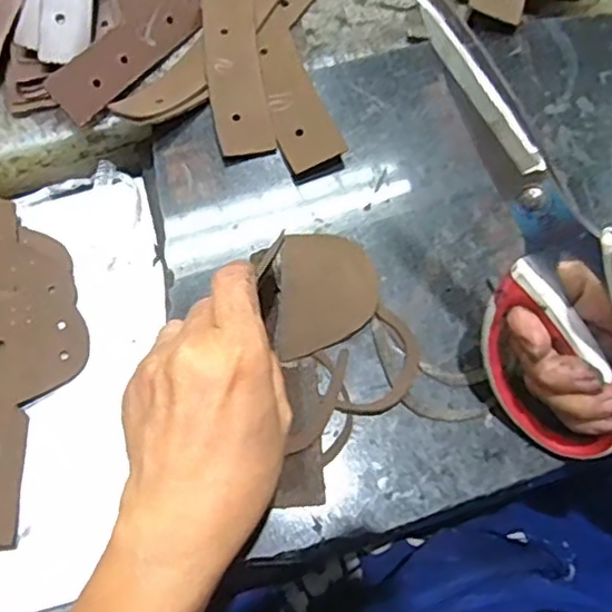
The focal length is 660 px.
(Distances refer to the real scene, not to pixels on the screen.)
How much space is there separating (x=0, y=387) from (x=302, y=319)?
0.18 m

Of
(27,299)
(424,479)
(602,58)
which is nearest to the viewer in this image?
(424,479)

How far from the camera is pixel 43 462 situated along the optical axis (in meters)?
0.35

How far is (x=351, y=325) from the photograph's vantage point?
0.35 m

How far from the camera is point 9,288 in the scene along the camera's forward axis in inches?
15.05

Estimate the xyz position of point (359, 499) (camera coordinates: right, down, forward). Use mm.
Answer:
(25, 96, 325)

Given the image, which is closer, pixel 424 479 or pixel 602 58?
pixel 424 479

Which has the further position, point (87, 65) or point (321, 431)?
point (87, 65)

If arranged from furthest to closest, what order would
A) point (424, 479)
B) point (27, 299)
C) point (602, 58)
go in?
1. point (602, 58)
2. point (27, 299)
3. point (424, 479)

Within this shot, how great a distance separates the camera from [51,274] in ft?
1.29

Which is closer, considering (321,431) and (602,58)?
(321,431)

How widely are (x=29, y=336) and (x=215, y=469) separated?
0.19m

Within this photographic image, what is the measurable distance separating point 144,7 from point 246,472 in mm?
307

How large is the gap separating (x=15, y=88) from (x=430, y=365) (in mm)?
300

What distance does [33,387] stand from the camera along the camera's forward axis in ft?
1.20

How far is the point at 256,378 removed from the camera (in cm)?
25.5

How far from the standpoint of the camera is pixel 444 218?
1.252 ft

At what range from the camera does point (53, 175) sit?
42.0cm

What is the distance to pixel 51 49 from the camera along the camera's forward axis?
0.39 meters

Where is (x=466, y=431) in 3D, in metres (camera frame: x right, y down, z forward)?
(0.078, 0.064, 0.339)

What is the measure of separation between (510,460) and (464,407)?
0.108 feet

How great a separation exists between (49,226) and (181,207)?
3.72 inches

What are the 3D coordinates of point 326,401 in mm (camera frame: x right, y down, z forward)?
(9, 50, 340)
